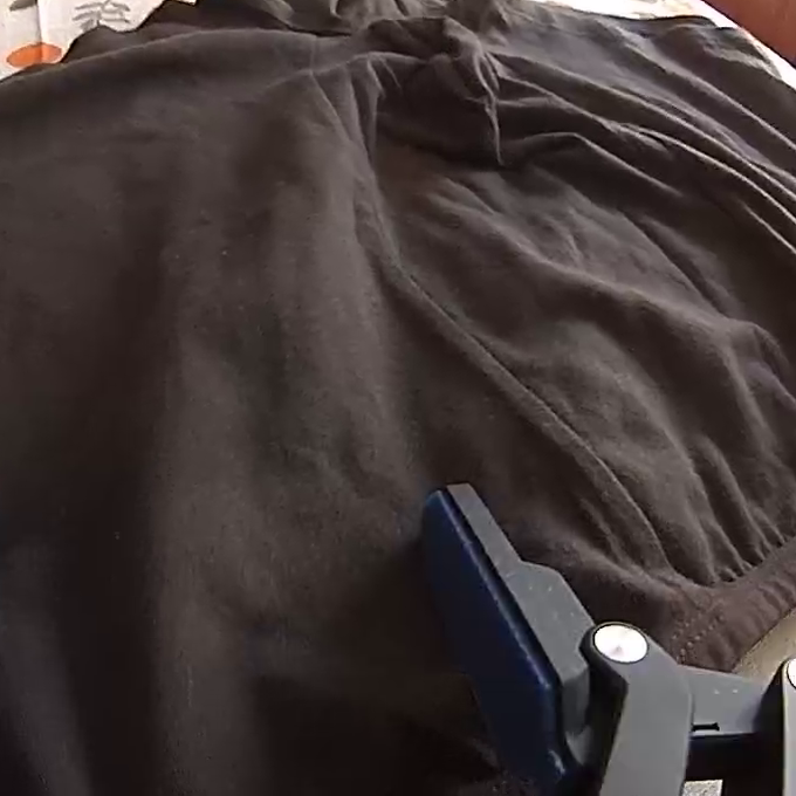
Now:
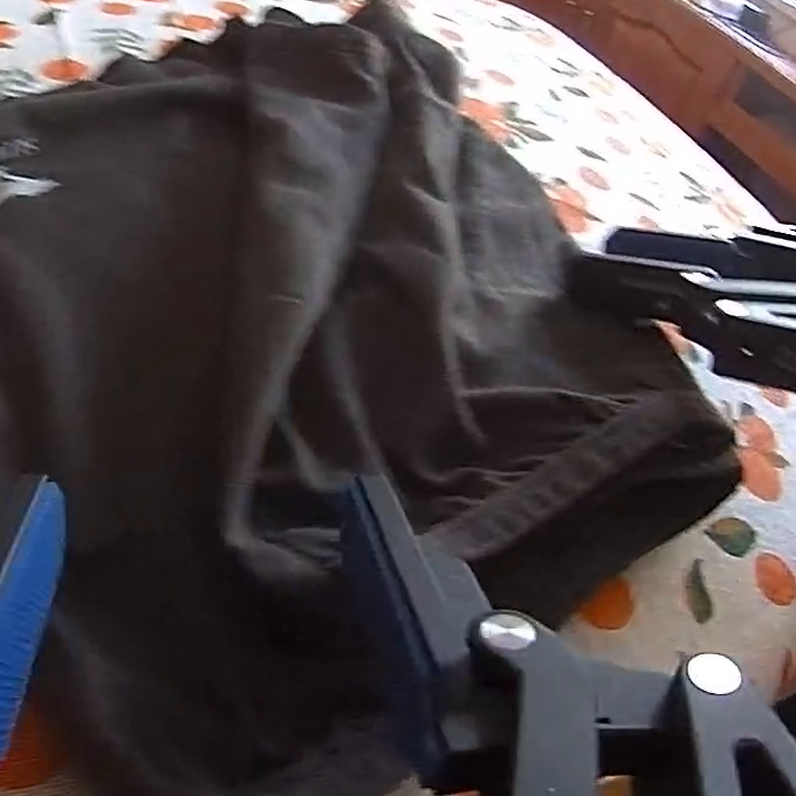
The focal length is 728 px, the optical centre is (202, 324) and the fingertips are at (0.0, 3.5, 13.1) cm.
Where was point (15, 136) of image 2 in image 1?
out of view
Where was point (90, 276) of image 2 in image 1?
[9, 297]
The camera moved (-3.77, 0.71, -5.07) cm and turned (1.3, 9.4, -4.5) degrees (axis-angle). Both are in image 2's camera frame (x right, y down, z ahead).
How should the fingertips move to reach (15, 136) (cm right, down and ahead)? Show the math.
In image 1: out of view, so can't triangulate
Estimated depth ≈ 23.1 cm
Right of the camera ≈ -6.2 cm
Down from the camera ≈ -6.3 cm
From the fingertips = (right, down, depth) - fingertips = (-6.2, -6.3, 23.1) - (0.0, 3.5, 13.1) = (-6.2, -9.8, 10.0) cm
Would the fingertips close on that exact spot? no
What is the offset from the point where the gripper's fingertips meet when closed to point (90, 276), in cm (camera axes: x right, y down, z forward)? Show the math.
In image 1: (9, 297)
Lens distortion: small
Corrected for the turn = (9, 297) rotated by (-1.3, -9.4, 4.5) degrees = (-123, 292)
Parallax in x = -123 - 90 = -213 px
Pixels from centre = -123 - 202 = -325 px
Depth = (focal length · move right - pixels from centre · move ahead) / parallax = (728 · (-3.77) - (-325) · (-5.07)) / (-213) = (-2744.56 - 1647.75) / (-213) = -4392.31 / (-213) = 20.6 cm
Right of the camera = (x - centre x) · depth / focal length = (90 - 202) · 20.6 / 728 = -3.2 cm
Down from the camera = (y - centre y) · depth / focal length = (276 - 324) · 20.6 / 728 = -1.4 cm
From the fingertips = (right, down, depth) - fingertips = (-3.2, -1.4, 20.6) - (0.0, 3.5, 13.1) = (-3.2, -4.9, 7.5) cm
Would the fingertips close on that exact spot? no
